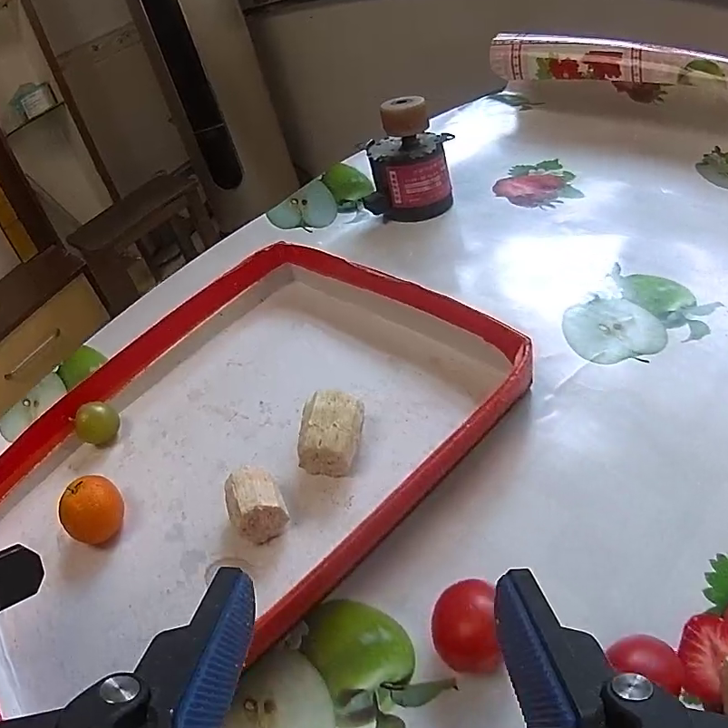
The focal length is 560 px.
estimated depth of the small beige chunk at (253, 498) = 23.0 cm
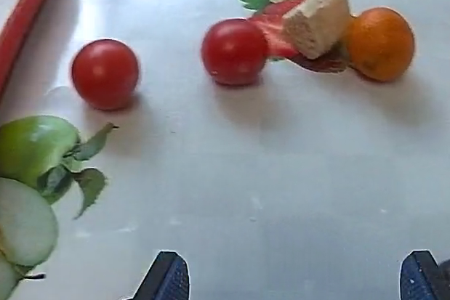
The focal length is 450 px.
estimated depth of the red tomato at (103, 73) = 17.7 cm
